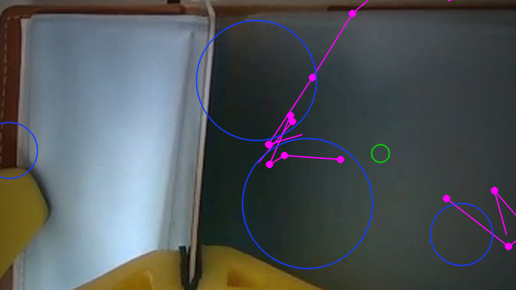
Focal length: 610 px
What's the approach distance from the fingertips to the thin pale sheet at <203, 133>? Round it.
3 cm.
